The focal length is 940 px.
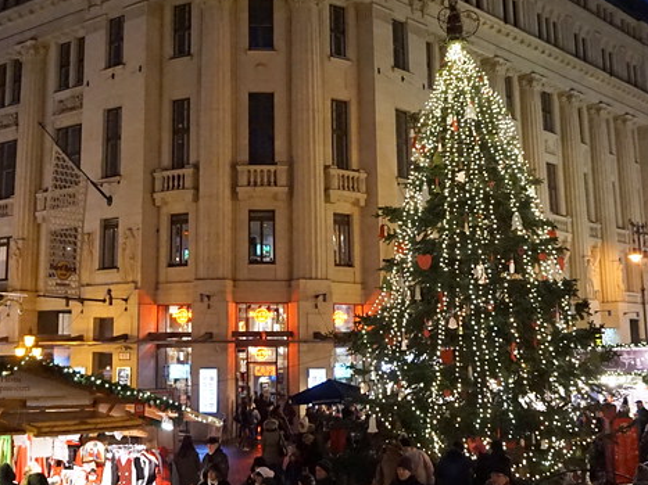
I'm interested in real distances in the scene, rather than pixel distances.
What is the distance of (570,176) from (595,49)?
10673mm

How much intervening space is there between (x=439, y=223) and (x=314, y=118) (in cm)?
1641

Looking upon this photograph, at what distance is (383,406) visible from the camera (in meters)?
19.1

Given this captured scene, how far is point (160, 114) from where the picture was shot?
119ft

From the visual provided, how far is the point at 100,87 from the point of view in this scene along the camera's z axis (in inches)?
1485

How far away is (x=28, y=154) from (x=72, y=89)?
353 cm

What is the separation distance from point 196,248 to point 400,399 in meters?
16.8

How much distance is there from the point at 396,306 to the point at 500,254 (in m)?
2.39

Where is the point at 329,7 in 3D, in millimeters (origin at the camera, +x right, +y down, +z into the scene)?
(223, -9286, 36690)

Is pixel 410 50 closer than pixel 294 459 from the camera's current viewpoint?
No

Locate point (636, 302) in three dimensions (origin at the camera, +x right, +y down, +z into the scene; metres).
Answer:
(17.62, 3.30, 55.44)

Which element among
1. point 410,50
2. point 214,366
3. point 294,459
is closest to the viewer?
point 294,459

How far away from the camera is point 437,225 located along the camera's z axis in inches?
759

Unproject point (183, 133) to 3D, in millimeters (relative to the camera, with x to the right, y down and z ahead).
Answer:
(-5381, -4178, 35734)

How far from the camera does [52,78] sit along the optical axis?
132 feet

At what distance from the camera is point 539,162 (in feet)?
159

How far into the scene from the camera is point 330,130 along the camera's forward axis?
35.7m

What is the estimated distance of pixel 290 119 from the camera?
35.2 metres

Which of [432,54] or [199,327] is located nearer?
[199,327]

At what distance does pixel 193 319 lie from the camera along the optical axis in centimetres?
3377

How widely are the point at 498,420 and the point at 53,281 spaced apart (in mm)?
24473

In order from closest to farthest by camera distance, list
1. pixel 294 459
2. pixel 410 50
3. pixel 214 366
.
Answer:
1. pixel 294 459
2. pixel 214 366
3. pixel 410 50
